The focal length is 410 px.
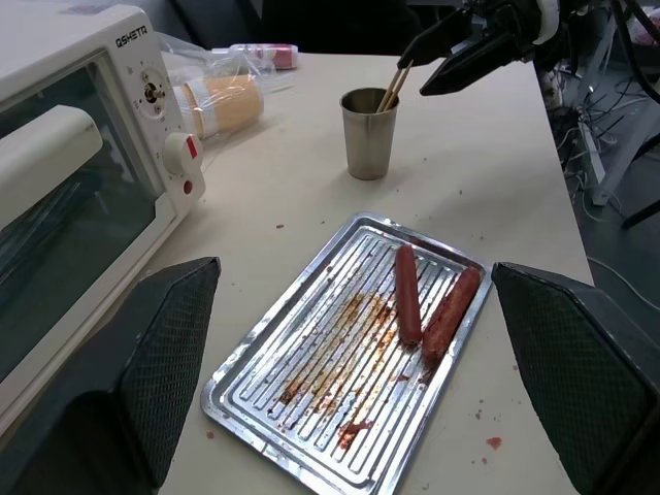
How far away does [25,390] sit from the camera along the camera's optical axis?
25.1cm

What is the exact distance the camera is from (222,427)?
0.275 metres

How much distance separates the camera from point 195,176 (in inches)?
15.80

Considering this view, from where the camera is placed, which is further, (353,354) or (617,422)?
(353,354)

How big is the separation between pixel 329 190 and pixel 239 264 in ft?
0.464

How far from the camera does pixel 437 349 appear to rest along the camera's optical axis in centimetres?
28.9

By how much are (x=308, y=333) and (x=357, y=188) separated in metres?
0.202

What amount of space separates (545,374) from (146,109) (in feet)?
1.109

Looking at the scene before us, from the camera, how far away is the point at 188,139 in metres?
0.357

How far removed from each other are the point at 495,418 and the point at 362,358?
98 mm

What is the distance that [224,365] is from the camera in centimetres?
29.7

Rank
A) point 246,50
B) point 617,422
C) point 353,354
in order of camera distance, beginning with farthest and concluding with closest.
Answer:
1. point 246,50
2. point 353,354
3. point 617,422

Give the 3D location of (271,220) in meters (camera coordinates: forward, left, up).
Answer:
(0.435, 0.061, 0.030)

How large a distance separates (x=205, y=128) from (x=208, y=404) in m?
0.341

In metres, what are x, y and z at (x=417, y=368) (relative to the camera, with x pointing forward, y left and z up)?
(0.295, -0.063, -0.087)

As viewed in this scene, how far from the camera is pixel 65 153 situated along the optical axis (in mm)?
222

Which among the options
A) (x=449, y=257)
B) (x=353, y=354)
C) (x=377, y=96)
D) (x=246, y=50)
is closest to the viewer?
(x=353, y=354)

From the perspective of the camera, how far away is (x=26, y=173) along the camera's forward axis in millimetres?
203

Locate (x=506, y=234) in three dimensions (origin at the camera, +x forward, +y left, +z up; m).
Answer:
(0.396, -0.173, 0.013)

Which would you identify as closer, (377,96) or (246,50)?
(377,96)

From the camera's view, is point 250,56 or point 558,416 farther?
point 250,56

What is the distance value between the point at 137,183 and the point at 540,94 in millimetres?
561

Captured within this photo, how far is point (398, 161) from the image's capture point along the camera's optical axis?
0.495 metres
